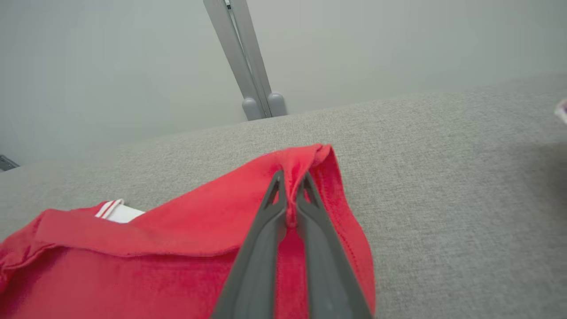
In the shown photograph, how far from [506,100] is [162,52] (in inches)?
22.92

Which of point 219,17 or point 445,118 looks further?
point 219,17

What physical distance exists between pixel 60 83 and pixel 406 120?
30.39 inches

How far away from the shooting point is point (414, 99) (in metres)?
0.240

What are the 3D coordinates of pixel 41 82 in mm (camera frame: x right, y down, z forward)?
(-622, -194, 531)

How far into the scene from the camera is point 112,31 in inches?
17.39

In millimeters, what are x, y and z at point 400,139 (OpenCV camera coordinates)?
(106, -16, 195)

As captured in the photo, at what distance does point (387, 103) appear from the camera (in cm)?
24.6

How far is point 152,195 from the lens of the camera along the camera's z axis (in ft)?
0.679

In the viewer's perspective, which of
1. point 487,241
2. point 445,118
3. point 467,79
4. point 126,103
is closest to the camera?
point 487,241

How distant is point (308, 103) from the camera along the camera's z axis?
56.4cm

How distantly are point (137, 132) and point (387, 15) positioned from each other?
27.76 inches

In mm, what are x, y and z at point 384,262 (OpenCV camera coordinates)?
(61, 62, 129)

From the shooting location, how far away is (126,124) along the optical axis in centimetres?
62.8

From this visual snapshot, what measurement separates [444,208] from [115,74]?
0.672m

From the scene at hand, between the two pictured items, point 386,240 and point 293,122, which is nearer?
point 386,240

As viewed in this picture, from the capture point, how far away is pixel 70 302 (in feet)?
0.433

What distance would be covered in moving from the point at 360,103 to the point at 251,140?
0.442ft

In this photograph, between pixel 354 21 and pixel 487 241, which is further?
pixel 354 21

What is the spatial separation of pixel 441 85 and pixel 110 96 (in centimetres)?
82.7

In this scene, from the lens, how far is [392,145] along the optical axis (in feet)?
0.628

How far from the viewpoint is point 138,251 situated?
0.443 ft

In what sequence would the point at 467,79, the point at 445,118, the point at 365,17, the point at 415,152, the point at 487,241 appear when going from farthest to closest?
the point at 467,79, the point at 365,17, the point at 445,118, the point at 415,152, the point at 487,241
